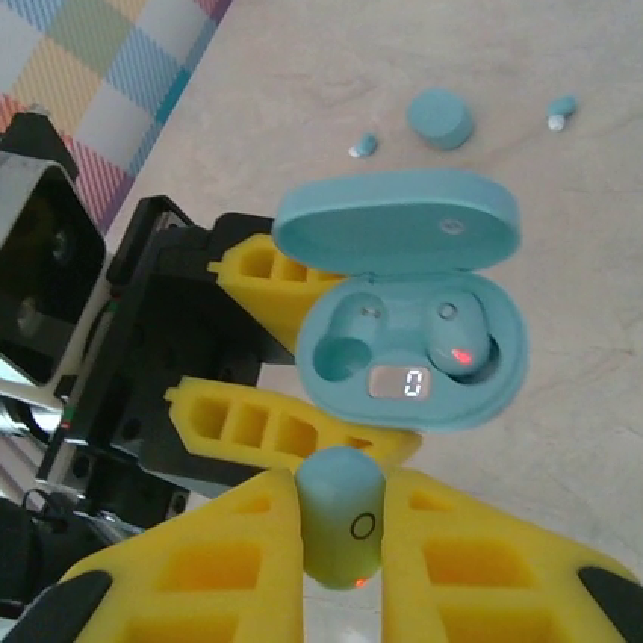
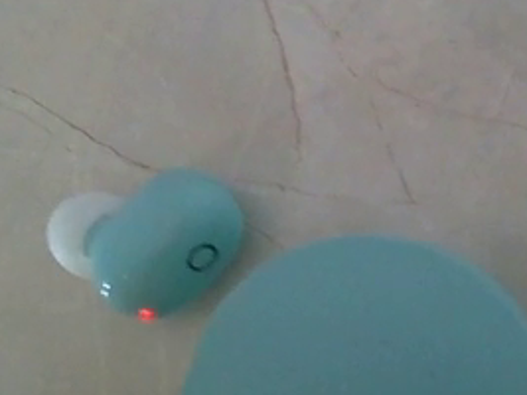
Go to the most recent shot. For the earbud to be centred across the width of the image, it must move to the right.
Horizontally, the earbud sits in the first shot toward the right.
